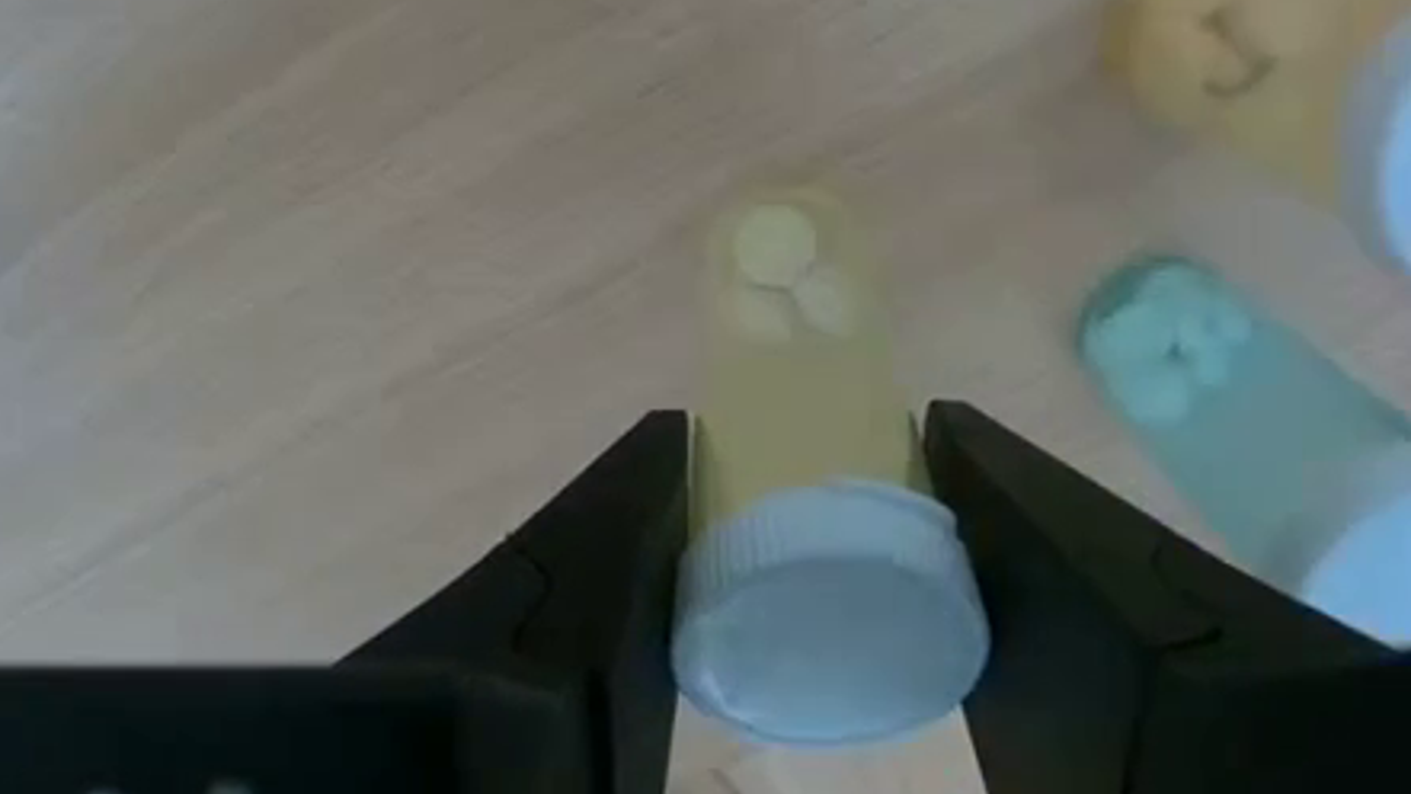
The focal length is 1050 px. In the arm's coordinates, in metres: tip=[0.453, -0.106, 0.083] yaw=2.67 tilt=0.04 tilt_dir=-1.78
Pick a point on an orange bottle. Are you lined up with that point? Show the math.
Orange bottle: pixel (1393, 88)
Spot straight below the gripper: (804, 446)
Offset right in the image: about 0.043 m
Offset up in the image: about 0.040 m
Image right, in the arm's axes = (cos(yaw), sin(yaw)) = (cos(2.67), sin(2.67)) = (-0.891, 0.454)
Image up, in the arm's axes = (-sin(yaw), cos(yaw)) = (-0.454, -0.891)
Move = offset right * image right + offset up * image up = 0.043 * (-0.891, 0.454) + 0.040 * (-0.454, -0.891) = (-0.056, -0.016) m
New position = tip + move = (0.453, -0.106) + (-0.056, -0.016) = (0.397, -0.122) m
Length of the move = sqrt((-0.056)^2 + (-0.016)^2) = 0.058 m
Lined up (within 0.02 m)? 0.058 >= 0.02, so no
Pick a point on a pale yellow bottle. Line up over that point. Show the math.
Pale yellow bottle: pixel (814, 462)
Spot straight below the gripper: (804, 446)
Offset right in the image: about -0.001 m
Offset up in the image: about 0.008 m
Image right, in the arm's axes = (cos(yaw), sin(yaw)) = (cos(2.67), sin(2.67)) = (-0.891, 0.454)
Image up, in the arm's axes = (-sin(yaw), cos(yaw)) = (-0.454, -0.891)
Move = offset right * image right + offset up * image up = -0.001 * (-0.891, 0.454) + 0.008 * (-0.454, -0.891) = (-0.003, -0.008) m
New position = tip + move = (0.453, -0.106) + (-0.003, -0.008) = (0.450, -0.114) m
Length of the move = sqrt((-0.003)^2 + (-0.008)^2) = 0.009 m
Lined up already (within 0.02 m)? 0.009 < 0.02, so yes
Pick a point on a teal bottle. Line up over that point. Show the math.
Teal bottle: pixel (1265, 437)
Spot straight below the gripper: (804, 446)
Offset right in the image: about 0.051 m
Offset up in the image: about -0.001 m
Image right, in the arm's axes = (cos(yaw), sin(yaw)) = (cos(2.67), sin(2.67)) = (-0.891, 0.454)
Image up, in the arm's axes = (-sin(yaw), cos(yaw)) = (-0.454, -0.891)
Move = offset right * image right + offset up * image up = 0.051 * (-0.891, 0.454) + (-0.001) * (-0.454, -0.891) = (-0.045, 0.024) m
New position = tip + move = (0.453, -0.106) + (-0.045, 0.024) = (0.408, -0.082) m
Length of the move = sqrt((-0.045)^2 + 0.024^2) = 0.051 m
Lined up already (within 0.02 m)? 0.051 >= 0.02, so no
